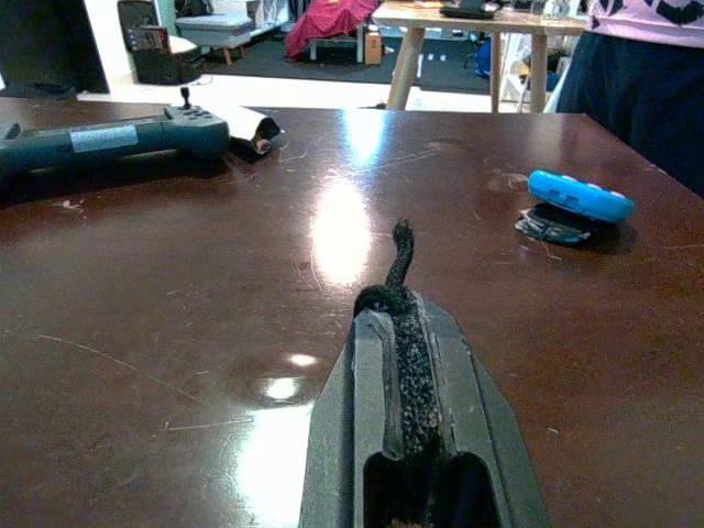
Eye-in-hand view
> Is it the case that the spot at pixel (x=404, y=259) is closer to the camera than the spot at pixel (x=542, y=350)?
[a] Yes [b] No
a
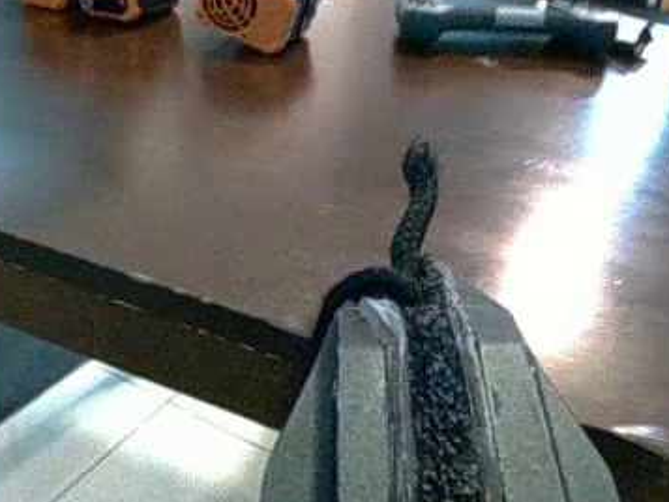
> Is it the case that the spot at pixel (x=137, y=311) is closer to the camera than the spot at pixel (x=362, y=457)?
[a] Yes [b] No
b
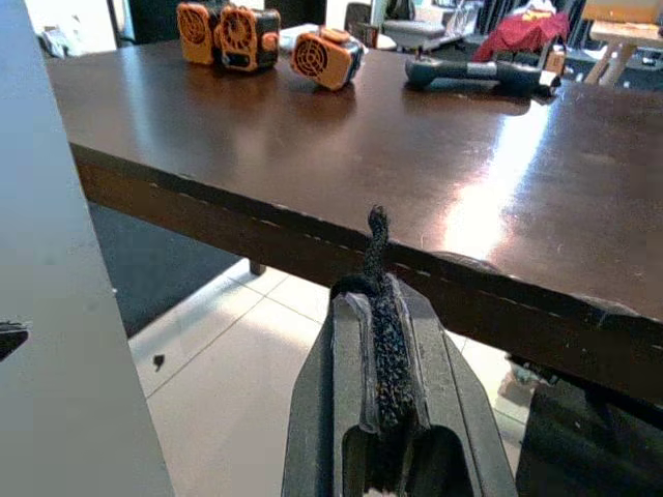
> Is it the case that the thin black strip at (x=377, y=233) is closer to the camera than the spot at pixel (x=594, y=246)?
[a] Yes [b] No
a
